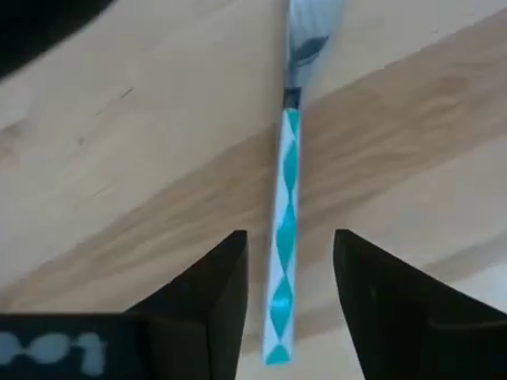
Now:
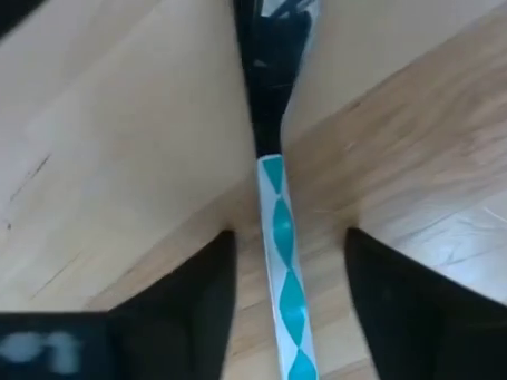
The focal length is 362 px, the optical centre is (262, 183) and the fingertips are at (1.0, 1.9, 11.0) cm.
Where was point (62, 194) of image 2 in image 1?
[132, 120]
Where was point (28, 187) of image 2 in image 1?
[109, 110]
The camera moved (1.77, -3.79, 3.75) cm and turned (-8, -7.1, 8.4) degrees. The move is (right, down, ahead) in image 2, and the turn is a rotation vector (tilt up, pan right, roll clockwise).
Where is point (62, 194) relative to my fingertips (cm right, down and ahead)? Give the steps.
Match in image 1: (132, 120)
Lens distortion: small
Without the rotation = (132, 120) rotated by (8, 7.1, -8.4) degrees = (166, 86)
Shift in y = 86 - 194 = -108 px
Pixels from centre = 86 - 183 = -97 px
Depth = (focal length * move down - pixels from centre * move ahead) / shift = (362 * (-3.79) - (-97) * 3.75) / (-108) = (-1371.98 - (-363.75)) / (-108) = -1008.23 / (-108) = 9.3 cm
Right of the camera = (x - centre x) * depth / focal length = (62 - 262) * 9.3 / 362 = -5.1 cm
Down from the camera = (y - centre y) * depth / focal length = (194 - 183) * 9.3 / 362 = 0.3 cm
Offset = (right, down, depth) - fingertips = (-5.1, 0.3, 9.3) - (1.0, 1.9, 11.0) = (-6.1, -1.6, -1.7) cm
Would the fingertips close on that exact spot? no
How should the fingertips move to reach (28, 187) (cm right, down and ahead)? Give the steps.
Match in image 1: (109, 110)
Lens distortion: small
Without the rotation = (109, 110) rotated by (8, 7.1, -8.4) degrees = (143, 80)
Shift in x = 143 - 28 = 115 px
Pixels from centre = 143 - 262 = -119 px
Depth = (focal length * move right - pixels from centre * move ahead) / shift = (362 * 1.77 - (-119) * 3.75) / 115 = (640.74 - (-446.25)) / 115 = 1086.99 / 115 = 9.5 cm
Right of the camera = (x - centre x) * depth / focal length = (28 - 262) * 9.5 / 362 = -6.1 cm
Down from the camera = (y - centre y) * depth / focal length = (187 - 183) * 9.5 / 362 = 0.1 cm
Offset = (right, down, depth) - fingertips = (-6.1, 0.1, 9.5) - (1.0, 1.9, 11.0) = (-7.1, -1.8, -1.5) cm
Would the fingertips close on that exact spot? no
